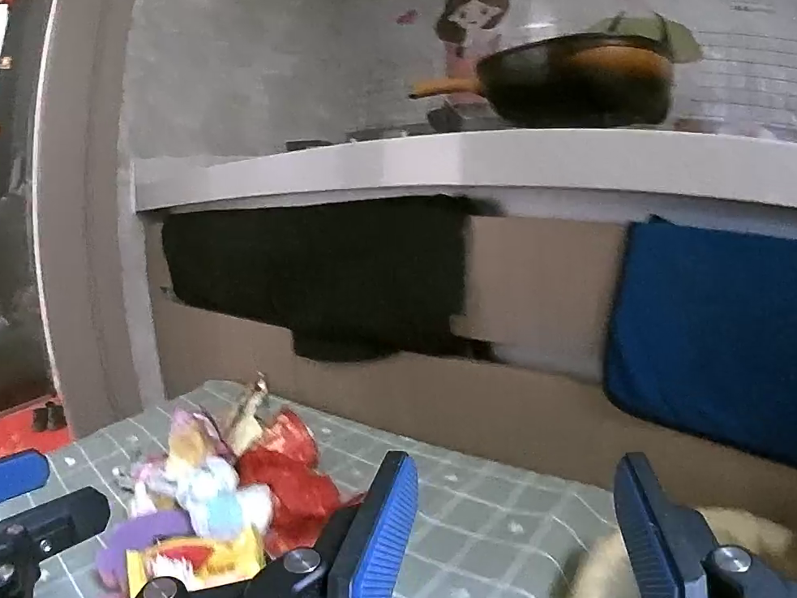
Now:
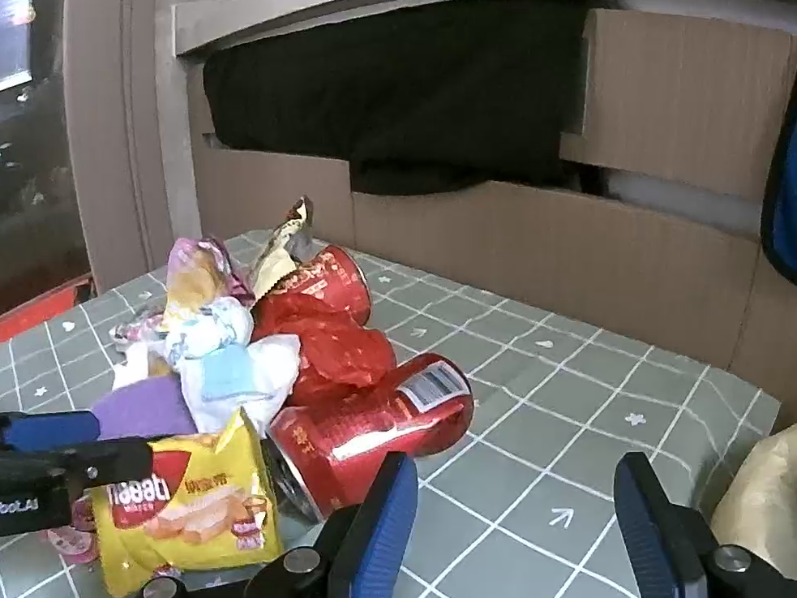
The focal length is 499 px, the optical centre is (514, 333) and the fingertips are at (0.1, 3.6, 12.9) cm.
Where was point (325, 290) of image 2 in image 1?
[284, 445]
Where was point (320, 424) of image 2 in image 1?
[291, 543]
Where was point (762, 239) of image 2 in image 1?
[603, 383]
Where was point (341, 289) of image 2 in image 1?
[295, 443]
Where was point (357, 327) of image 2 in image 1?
[310, 472]
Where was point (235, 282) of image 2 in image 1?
[221, 444]
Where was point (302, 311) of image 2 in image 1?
[269, 462]
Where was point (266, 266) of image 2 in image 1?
[240, 429]
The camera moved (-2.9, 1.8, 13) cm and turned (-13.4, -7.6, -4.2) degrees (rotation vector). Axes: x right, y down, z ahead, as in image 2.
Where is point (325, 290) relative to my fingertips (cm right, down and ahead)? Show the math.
Same point in image 1: (284, 445)
Lens distortion: too large to triangulate
Estimated depth ≈ 33.9 cm
Right of the camera ≈ -13.6 cm
Down from the camera ≈ -3.1 cm
From the fingertips = (right, down, depth) - fingertips = (-13.6, -3.1, 33.9) - (0.1, 3.6, 12.9) = (-13.7, -6.7, 21.0) cm
Between the fingers? no
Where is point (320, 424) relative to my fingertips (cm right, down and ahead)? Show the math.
Same point in image 1: (291, 543)
Lens distortion: too large to triangulate
Estimated depth ≈ 21.0 cm
Right of the camera ≈ -8.7 cm
Down from the camera ≈ 4.1 cm
From the fingertips = (right, down, depth) - fingertips = (-8.7, 4.1, 21.0) - (0.1, 3.6, 12.9) = (-8.8, 0.5, 8.1) cm
Between the fingers? no
